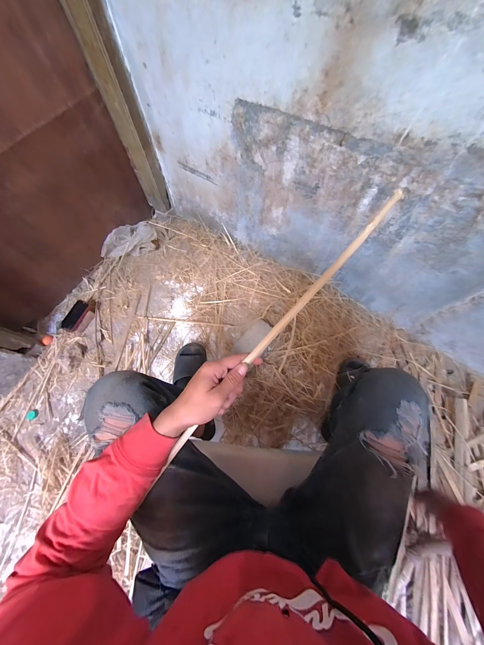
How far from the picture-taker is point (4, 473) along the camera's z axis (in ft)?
2.543

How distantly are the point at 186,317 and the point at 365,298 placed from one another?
746 millimetres

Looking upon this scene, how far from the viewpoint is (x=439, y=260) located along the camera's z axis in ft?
2.089

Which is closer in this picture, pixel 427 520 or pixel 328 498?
pixel 328 498

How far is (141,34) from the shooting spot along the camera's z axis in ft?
1.953

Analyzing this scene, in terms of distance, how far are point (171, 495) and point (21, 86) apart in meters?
1.074

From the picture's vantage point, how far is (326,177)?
2.064 feet

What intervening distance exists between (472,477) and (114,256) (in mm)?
1614

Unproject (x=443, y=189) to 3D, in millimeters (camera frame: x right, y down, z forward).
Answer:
(458, -302, 509)

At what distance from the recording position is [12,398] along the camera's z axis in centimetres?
85.3

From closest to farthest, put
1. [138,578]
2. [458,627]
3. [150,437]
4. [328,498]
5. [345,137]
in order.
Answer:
[150,437]
[328,498]
[138,578]
[345,137]
[458,627]

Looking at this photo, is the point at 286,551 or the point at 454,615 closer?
the point at 286,551

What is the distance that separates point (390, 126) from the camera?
0.478 m

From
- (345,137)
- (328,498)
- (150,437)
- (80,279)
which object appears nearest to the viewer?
(150,437)

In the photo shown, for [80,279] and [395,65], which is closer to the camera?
[395,65]

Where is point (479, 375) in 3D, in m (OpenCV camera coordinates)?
(0.926, 0.205, 0.873)

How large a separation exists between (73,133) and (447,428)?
63.17 inches

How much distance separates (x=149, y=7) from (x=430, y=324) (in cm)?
123.6

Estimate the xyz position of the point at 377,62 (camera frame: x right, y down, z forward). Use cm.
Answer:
(25.2, -48.4, 41.8)

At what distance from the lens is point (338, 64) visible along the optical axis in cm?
44.8

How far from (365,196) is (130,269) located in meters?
0.977

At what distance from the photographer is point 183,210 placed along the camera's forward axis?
44.81 inches

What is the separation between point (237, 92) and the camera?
0.581m
